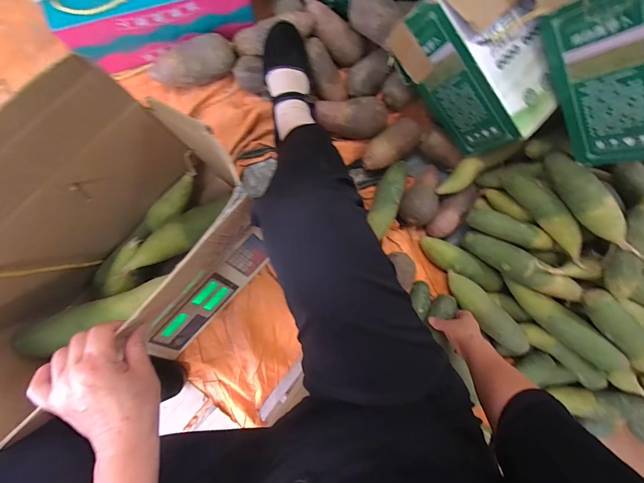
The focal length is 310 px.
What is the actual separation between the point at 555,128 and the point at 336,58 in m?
0.452

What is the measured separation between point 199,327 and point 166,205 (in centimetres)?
28.0

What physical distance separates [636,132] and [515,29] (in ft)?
0.798

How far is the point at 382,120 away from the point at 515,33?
9.61 inches

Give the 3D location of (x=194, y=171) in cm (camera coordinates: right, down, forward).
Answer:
(-21.2, -11.6, 52.1)

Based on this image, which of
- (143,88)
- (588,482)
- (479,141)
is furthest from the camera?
(143,88)

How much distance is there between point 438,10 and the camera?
1.534 ft

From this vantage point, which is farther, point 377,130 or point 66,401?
point 377,130

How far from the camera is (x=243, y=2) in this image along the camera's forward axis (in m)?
0.580

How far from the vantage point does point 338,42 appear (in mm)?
640

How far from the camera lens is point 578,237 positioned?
0.590 meters

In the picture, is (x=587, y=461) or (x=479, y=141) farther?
(x=479, y=141)

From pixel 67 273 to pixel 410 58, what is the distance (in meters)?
0.649

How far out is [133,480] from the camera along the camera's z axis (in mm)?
267

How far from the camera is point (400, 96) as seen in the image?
677 mm

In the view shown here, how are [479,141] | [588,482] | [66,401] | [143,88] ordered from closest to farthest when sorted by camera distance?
1. [588,482]
2. [66,401]
3. [479,141]
4. [143,88]

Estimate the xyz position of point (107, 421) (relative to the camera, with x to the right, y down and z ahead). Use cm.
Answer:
(-18.7, 15.7, 27.4)

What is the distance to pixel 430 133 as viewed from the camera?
2.148 feet

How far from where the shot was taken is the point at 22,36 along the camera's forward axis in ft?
2.160

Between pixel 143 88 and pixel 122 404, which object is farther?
pixel 143 88

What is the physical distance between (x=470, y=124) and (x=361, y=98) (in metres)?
0.219

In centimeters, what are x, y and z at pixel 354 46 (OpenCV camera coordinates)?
(6.8, -40.8, 65.8)

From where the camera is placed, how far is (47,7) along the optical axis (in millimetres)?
514
